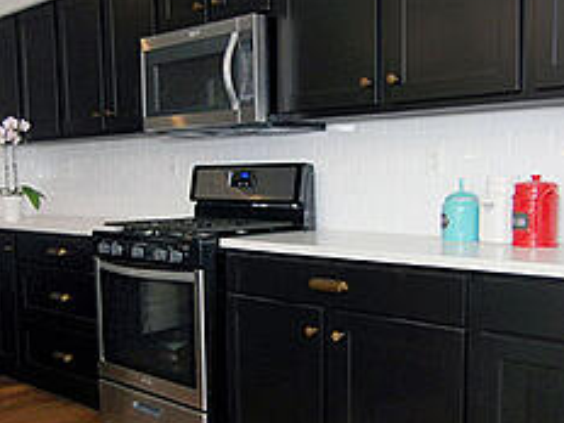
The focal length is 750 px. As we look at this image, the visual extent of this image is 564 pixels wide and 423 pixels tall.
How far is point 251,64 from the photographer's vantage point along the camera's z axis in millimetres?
3059

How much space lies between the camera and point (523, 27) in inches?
90.8

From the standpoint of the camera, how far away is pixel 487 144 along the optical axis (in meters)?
2.74

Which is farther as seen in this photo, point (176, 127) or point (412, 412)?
point (176, 127)

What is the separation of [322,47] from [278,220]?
32.2 inches

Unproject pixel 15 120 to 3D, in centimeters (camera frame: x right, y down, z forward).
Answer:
(-159, -54, 460)

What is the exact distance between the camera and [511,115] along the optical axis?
2670mm

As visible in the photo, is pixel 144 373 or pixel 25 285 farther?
pixel 25 285

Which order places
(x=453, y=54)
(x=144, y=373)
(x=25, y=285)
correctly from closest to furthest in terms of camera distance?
(x=453, y=54) → (x=144, y=373) → (x=25, y=285)

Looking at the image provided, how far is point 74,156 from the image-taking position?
15.7 ft

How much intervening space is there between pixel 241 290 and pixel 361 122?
89 cm

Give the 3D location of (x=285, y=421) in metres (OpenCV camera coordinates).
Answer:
(0.02, 0.76, 2.68)

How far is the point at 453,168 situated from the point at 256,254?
809mm

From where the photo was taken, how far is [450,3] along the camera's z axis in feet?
8.16

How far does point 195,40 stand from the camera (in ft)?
10.9

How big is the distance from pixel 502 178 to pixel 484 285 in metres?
0.63

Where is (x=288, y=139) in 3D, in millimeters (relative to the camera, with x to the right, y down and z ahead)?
(31, -322, 3453)

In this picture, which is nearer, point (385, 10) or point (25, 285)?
point (385, 10)

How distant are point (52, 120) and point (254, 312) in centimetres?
222

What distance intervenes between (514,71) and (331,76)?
75cm

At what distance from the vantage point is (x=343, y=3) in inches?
111

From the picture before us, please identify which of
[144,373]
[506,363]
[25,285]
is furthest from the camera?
[25,285]

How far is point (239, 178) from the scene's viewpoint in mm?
3519
